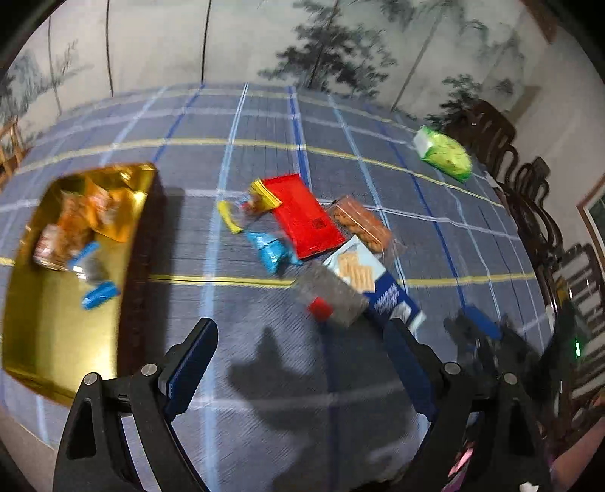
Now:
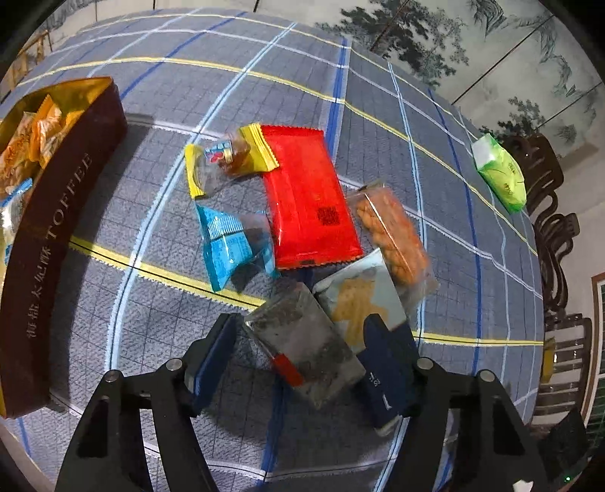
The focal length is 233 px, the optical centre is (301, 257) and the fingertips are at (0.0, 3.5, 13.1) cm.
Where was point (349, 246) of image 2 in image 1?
[336, 238]
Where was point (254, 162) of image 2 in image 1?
[266, 204]
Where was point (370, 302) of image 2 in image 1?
[358, 264]
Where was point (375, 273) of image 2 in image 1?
[356, 247]
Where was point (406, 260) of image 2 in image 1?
[375, 237]
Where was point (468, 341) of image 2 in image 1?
[447, 281]
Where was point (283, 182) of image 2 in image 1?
[287, 211]
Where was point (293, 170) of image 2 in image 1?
[290, 203]
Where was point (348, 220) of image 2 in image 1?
[331, 223]
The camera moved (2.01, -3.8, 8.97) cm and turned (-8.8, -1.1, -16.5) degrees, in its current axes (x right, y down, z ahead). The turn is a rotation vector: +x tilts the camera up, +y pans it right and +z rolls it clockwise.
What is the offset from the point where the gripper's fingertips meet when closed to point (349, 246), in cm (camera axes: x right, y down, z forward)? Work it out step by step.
Same point in image 1: (336, 238)
Lens distortion: small
Without the rotation = (336, 238) rotated by (8.8, 1.1, 16.5) degrees = (351, 213)
Disparity in y = 213 − 246 = -33 px
Pixels from centre = 213 − 257 = -44 px
Depth = (focal length × move down − pixels from centre × move ahead) ÷ disparity = (233 × (-3.8) − (-44) × 8.97) ÷ (-33) = (-885.4 − (-394.68)) ÷ (-33) = -490.72 ÷ (-33) = 14.9 cm
Right of the camera = (x − centre x) × depth ÷ focal length = (349 − 301) × 14.9 ÷ 233 = 3.1 cm
Down from the camera = (y − centre y) × depth ÷ focal length = (246 − 257) × 14.9 ÷ 233 = -0.7 cm
From the fingertips = (right, down, depth) − fingertips = (3.1, -0.7, 14.9) − (0.0, 3.5, 13.1) = (3.1, -4.2, 1.8) cm
Would closing now pinch that exact spot? no
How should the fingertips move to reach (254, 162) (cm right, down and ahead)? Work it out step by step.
Same point in image 1: (266, 204)
Lens distortion: too large to triangulate
Estimated depth ≈ 13.8 cm
Right of the camera ≈ -3.0 cm
Down from the camera ≈ -6.0 cm
From the fingertips = (right, down, depth) − fingertips = (-3.0, -6.0, 13.8) − (0.0, 3.5, 13.1) = (-3.0, -9.5, 0.7) cm
Would closing now pinch that exact spot? no
